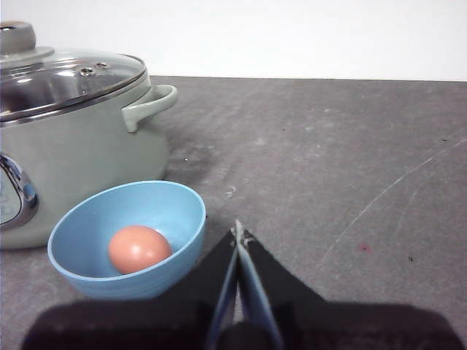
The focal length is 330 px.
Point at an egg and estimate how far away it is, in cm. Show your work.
Location: (139, 247)
Opposite edges: (110, 257), (162, 236)
Apparent size = √((162 - 110)² + (257 - 236)²) = 56 px
Physical size ≈ 4.5 cm
Depth = focal length · physical size / apparent size = 330 · 4.5 / 56 = 26.5 cm
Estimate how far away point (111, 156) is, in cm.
30.8
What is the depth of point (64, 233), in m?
0.267
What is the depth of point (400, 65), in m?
0.700
